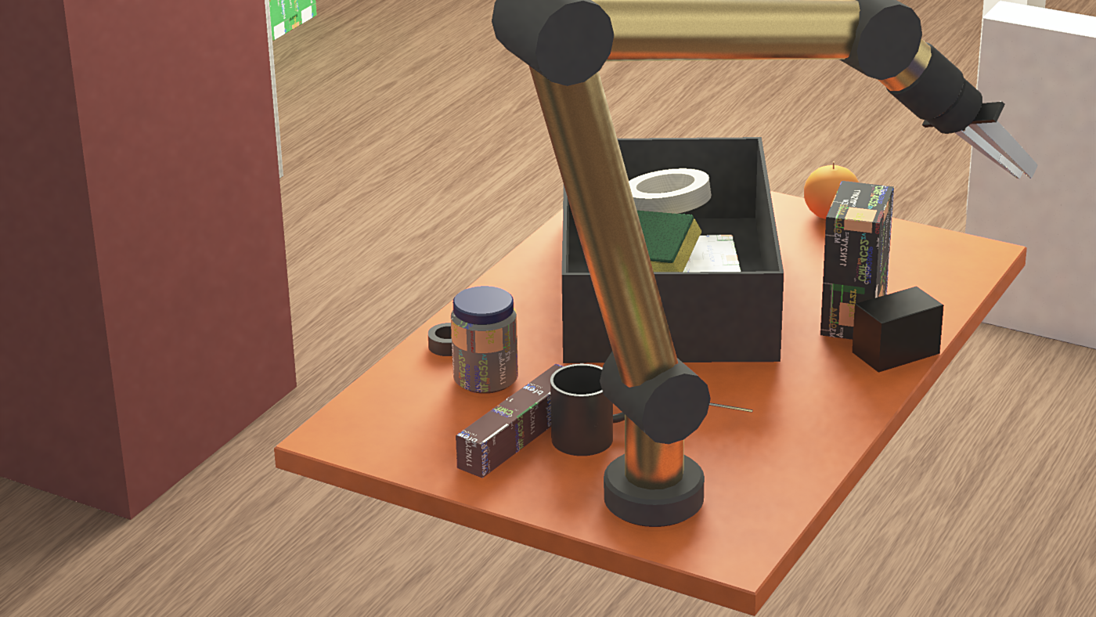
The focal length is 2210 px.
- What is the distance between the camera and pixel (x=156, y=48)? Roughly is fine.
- ~370 centimetres.
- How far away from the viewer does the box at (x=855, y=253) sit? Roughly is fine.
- ~263 centimetres.
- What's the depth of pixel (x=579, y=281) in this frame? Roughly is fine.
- ~260 centimetres.
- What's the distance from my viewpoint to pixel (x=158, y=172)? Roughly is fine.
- ~379 centimetres.
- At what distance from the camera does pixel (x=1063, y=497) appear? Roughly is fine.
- ~397 centimetres.
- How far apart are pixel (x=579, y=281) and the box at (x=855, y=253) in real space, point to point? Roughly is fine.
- ~33 centimetres.
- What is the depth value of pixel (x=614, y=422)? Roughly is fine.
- ~250 centimetres.
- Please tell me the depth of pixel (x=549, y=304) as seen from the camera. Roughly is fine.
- ~278 centimetres.
